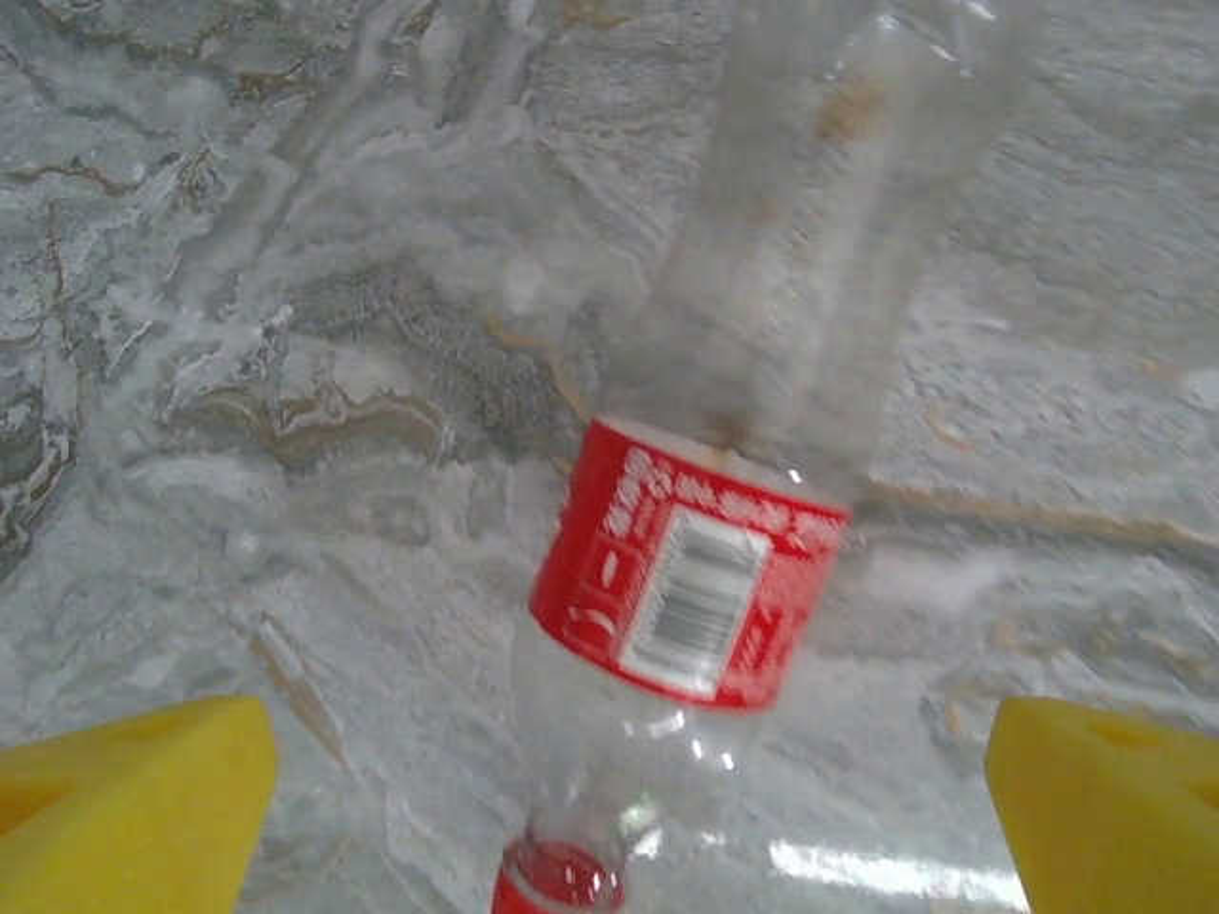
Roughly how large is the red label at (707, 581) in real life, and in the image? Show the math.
Actual span ≈ 5.5 cm
Edge pixels: (561, 523), (807, 621)
Span in the image = sqrt((807 - 561)^2 + (621 - 523)^2) = 265 px
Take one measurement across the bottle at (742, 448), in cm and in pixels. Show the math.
Actual span ≈ 7.3 cm
Edge pixels: (600, 398), (858, 490)
Span in the image = sqrt((858 - 600)^2 + (490 - 398)^2) = 274 px
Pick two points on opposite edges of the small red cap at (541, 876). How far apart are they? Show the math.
Actual span ≈ 2.7 cm
Edge pixels: (498, 876), (608, 876)
Span in the image = 608 - 498 = 110 px
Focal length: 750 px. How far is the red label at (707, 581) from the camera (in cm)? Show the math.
Distance = focal length * actual span / span in the image = 750 * 5.5 / 265 = 15.6 cm
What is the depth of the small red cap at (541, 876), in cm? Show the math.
Distance = focal length * actual span / span in the image = 750 * 2.7 / 110 = 18.4 cm
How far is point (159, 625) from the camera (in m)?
0.231
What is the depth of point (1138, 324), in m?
0.185
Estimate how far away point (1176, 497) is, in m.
0.186
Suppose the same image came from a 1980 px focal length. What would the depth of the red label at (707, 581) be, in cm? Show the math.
Distance = focal length * actual span / span in the image = 1980 * 5.5 / 265 = 41.1 cm
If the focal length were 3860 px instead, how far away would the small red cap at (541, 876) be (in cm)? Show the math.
Distance = focal length * actual span / span in the image = 3860 * 2.7 / 110 = 94.7 cm
